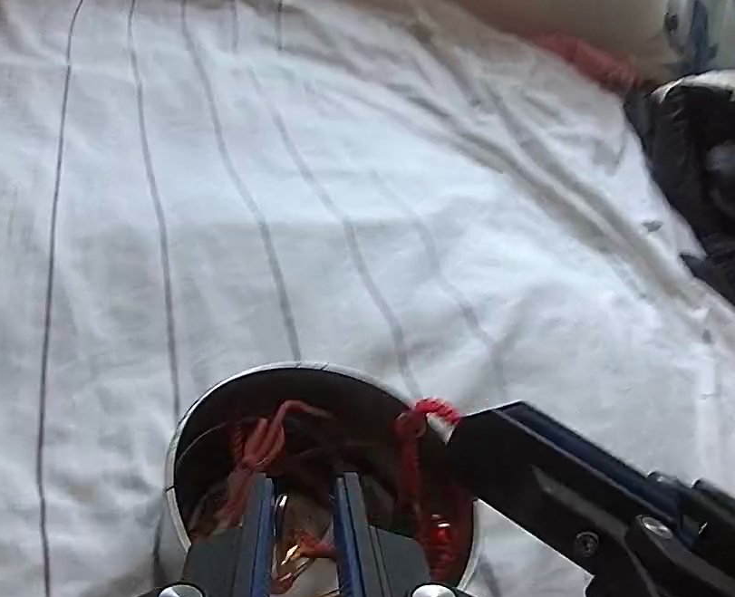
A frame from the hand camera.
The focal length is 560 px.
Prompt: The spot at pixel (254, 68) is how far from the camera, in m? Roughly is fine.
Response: Measured from the camera, the spot at pixel (254, 68) is 0.48 meters away.

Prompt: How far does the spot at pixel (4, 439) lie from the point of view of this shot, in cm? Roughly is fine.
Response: The spot at pixel (4, 439) has a depth from the camera of 15 centimeters.

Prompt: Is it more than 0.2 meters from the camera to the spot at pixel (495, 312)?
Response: Yes.

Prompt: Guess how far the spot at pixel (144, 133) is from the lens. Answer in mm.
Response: The camera sees the spot at pixel (144, 133) at a depth of 331 millimeters.

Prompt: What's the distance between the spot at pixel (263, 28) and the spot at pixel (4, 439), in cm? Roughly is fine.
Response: The distance of the spot at pixel (263, 28) from the spot at pixel (4, 439) is about 52 centimeters.

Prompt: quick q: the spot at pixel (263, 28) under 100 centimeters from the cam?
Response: Yes.

